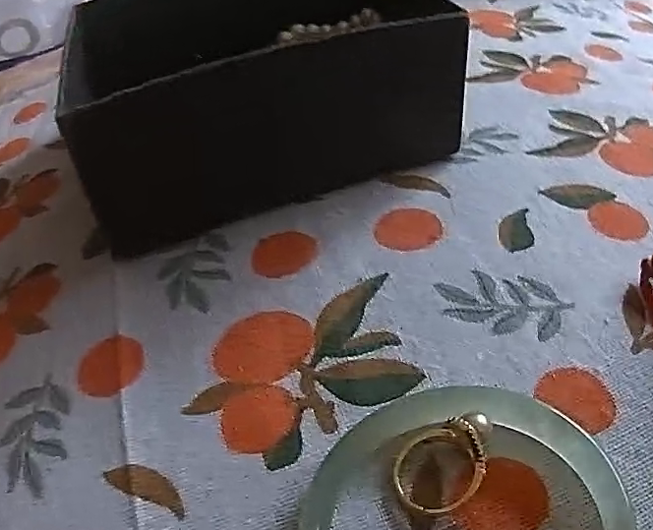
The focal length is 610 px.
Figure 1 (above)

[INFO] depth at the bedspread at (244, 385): 0.152 m
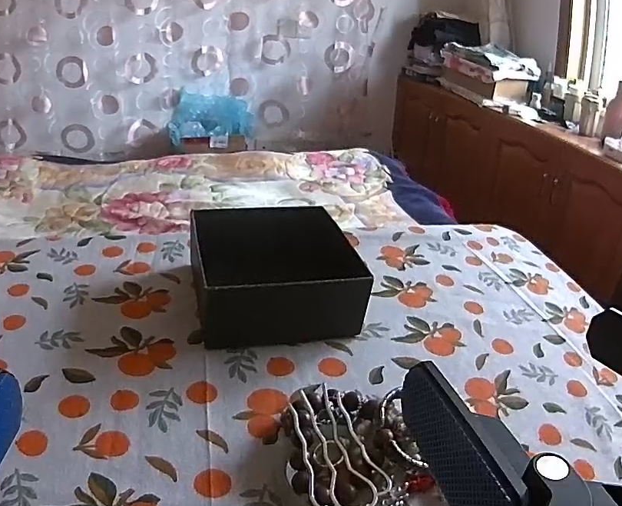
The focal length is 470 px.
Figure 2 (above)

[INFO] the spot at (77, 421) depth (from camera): 0.261 m
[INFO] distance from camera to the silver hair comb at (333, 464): 0.256 m
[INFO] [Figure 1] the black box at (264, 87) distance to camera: 0.173 m
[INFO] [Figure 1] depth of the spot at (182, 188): 0.184 m
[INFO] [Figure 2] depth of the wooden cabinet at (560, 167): 1.454 m
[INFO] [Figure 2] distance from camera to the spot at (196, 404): 0.297 m
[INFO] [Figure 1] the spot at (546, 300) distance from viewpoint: 0.162 m
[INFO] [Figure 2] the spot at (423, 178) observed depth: 2.260 m
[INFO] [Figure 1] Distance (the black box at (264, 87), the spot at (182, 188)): 0.039 m
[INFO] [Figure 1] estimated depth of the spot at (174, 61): 0.268 m
